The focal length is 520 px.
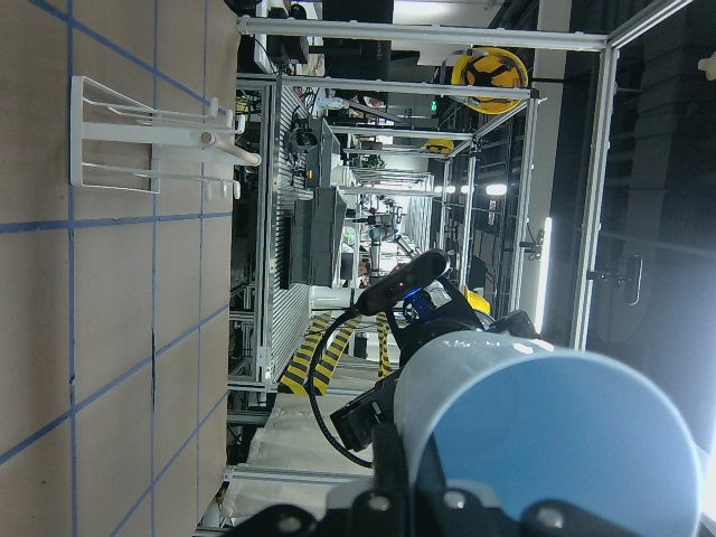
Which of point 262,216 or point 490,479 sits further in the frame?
point 262,216

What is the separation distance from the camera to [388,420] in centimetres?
34.4

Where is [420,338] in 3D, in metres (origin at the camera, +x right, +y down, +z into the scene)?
(0.045, 0.052, 0.399)

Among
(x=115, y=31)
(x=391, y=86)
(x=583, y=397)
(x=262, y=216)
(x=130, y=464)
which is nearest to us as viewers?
(x=583, y=397)

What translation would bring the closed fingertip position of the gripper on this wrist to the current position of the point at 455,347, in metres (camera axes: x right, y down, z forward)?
(0.020, -0.031, 0.017)

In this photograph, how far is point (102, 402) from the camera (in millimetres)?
738

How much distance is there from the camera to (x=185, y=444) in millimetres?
1095

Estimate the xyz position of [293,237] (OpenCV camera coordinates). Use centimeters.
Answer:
(-28.1, -13.7, 215.7)

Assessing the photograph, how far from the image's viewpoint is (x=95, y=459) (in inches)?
28.76

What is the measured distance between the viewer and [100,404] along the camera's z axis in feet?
2.40

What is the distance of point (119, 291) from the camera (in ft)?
2.52

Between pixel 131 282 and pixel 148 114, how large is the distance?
26.8 cm

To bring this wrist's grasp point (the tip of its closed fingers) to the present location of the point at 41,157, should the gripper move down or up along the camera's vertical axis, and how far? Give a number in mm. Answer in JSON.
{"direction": "up", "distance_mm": 183}

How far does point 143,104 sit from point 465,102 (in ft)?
4.42

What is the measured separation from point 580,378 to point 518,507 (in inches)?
2.14

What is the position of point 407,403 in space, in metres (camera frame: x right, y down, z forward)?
(0.014, 0.041, 0.160)

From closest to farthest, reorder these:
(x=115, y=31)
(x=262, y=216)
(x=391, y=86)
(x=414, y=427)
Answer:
(x=414, y=427) → (x=115, y=31) → (x=391, y=86) → (x=262, y=216)

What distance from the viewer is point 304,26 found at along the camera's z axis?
1241mm

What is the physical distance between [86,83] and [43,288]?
0.26 m

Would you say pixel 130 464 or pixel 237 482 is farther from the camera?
pixel 237 482

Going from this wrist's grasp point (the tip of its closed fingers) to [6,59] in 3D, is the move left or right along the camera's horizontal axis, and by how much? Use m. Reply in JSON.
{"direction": "left", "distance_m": 0.361}

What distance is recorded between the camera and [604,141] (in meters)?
1.25

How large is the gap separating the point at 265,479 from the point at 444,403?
1506 millimetres

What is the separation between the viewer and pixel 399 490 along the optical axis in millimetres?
120

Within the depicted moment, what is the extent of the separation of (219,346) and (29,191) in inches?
31.51

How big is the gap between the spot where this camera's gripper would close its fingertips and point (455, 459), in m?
0.04

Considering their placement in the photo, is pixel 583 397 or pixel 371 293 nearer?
pixel 583 397
